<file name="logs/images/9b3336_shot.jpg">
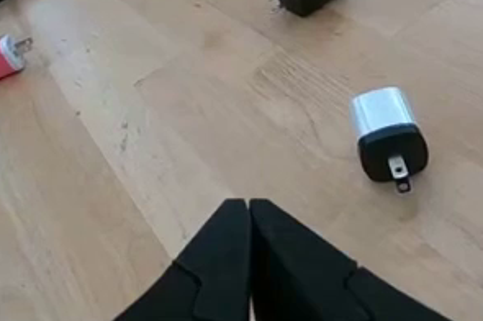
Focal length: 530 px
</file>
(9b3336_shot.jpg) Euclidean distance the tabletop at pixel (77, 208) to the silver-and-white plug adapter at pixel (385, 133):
7.1 in.
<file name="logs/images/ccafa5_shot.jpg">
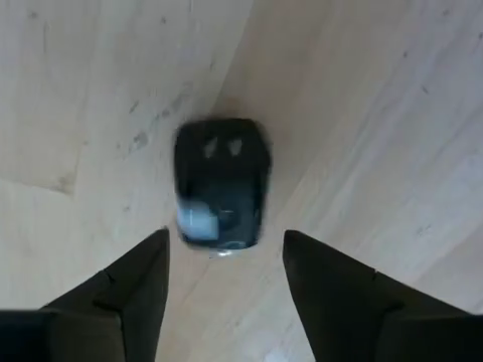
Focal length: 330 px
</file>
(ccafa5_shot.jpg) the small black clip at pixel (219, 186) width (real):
1.3 in.
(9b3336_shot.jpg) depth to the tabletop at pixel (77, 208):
12.5 in.
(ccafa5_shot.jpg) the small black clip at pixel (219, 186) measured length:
2.0 in.
